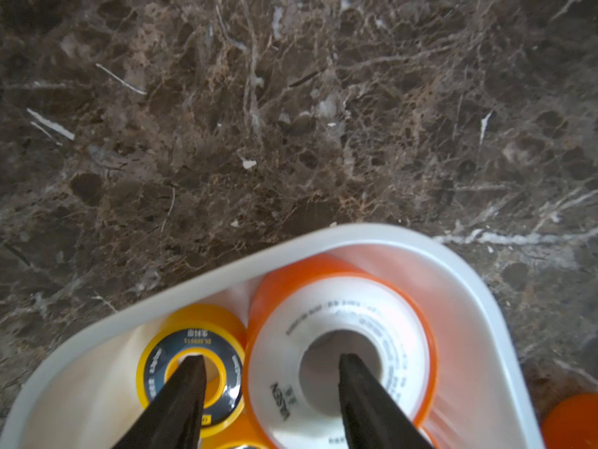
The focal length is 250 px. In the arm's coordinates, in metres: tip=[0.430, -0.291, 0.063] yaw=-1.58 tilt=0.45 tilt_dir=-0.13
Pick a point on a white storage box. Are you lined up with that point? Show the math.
White storage box: at (77, 406)
Where the gripper would land: (270, 366)
Gap right in the image: about -0.070 m
Gap up in the image: about -0.012 m
Image right, in the arm's axes = (cos(yaw), sin(yaw)) = (cos(-1.58), sin(-1.58)) = (-0.009, -1.000)
Image up, in the arm's axes = (-sin(yaw), cos(yaw)) = (1.000, -0.009)
Move = gap right * image right + gap up * image up = -0.070 * (-0.009, -1.000) + (-0.012) * (1.000, -0.009) = (-0.011, 0.070) m
New position = tip + move = (0.430, -0.291) + (-0.011, 0.070) = (0.419, -0.221) m
Distance to move = sqrt((-0.011)^2 + 0.070^2) = 0.071 m
Lined up (within 0.02 m)? 0.071 >= 0.02, so no
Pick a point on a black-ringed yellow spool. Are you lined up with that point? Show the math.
Black-ringed yellow spool: at (202, 329)
Where the gripper would land: (270, 366)
Gap right in the image: about -0.030 m
Gap up in the image: about 0.003 m
Image right, in the arm's axes = (cos(yaw), sin(yaw)) = (cos(-1.58), sin(-1.58)) = (-0.009, -1.000)
Image up, in the arm's axes = (-sin(yaw), cos(yaw)) = (1.000, -0.009)
Move = gap right * image right + gap up * image up = -0.030 * (-0.009, -1.000) + 0.003 * (1.000, -0.009) = (0.003, 0.030) m
New position = tip + move = (0.430, -0.291) + (0.003, 0.030) = (0.433, -0.261) m
Distance to move = sqrt(0.003^2 + 0.030^2) = 0.030 m
Lined up (within 0.02 m)? 0.030 >= 0.02, so no
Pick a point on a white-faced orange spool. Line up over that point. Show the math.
White-faced orange spool: at (326, 311)
Where the gripper would land: (270, 366)
Gap right in the image: about 0.020 m
Gap up in the image: about 0.021 m
Image right, in the arm's axes = (cos(yaw), sin(yaw)) = (cos(-1.58), sin(-1.58)) = (-0.009, -1.000)
Image up, in the arm's axes = (-sin(yaw), cos(yaw)) = (1.000, -0.009)
Move = gap right * image right + gap up * image up = 0.020 * (-0.009, -1.000) + 0.021 * (1.000, -0.009) = (0.021, -0.020) m
New position = tip + move = (0.430, -0.291) + (0.021, -0.020) = (0.451, -0.311) m
Distance to move = sqrt(0.021^2 + (-0.020)^2) = 0.029 m
Lined up already (within 0.02 m)? 0.029 >= 0.02, so no
